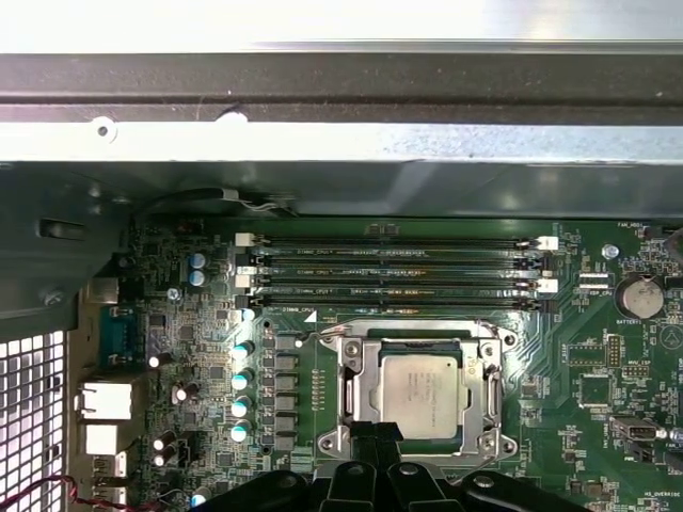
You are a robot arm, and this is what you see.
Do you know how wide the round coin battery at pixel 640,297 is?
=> 2.4 centimeters
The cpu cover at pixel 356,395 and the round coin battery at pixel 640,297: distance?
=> 15.2 centimeters
